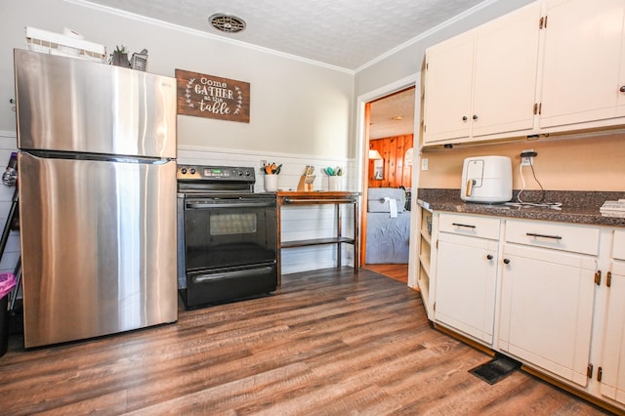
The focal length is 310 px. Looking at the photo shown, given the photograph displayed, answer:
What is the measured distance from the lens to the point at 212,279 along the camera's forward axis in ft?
7.95

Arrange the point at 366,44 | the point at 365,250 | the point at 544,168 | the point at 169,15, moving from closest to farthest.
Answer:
the point at 544,168 → the point at 169,15 → the point at 366,44 → the point at 365,250

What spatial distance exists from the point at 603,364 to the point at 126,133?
274 centimetres

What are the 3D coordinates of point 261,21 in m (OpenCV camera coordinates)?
(-0.45, -1.62, 2.66)

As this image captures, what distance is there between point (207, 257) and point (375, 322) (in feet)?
4.49

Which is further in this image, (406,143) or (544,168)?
(406,143)

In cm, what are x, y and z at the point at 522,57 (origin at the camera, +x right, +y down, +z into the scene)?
(130, -93, 189)

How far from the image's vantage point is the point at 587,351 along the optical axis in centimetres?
138

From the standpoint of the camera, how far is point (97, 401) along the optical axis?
4.54ft

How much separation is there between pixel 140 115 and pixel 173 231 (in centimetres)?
78

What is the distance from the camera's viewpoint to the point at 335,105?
3715 mm

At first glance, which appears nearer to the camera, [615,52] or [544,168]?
[615,52]

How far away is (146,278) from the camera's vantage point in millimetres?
2016

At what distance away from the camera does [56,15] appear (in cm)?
235

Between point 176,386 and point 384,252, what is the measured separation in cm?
293

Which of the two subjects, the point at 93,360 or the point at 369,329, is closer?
the point at 93,360

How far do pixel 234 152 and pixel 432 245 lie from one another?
2.06m

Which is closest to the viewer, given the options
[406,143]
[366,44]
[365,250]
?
[366,44]

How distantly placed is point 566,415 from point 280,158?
9.49 feet

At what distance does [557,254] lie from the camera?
146 cm

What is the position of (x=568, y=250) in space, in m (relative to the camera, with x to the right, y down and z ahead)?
(1.19, 0.20, 1.42)

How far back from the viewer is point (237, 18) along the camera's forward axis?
260 cm

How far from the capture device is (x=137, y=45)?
8.62 feet
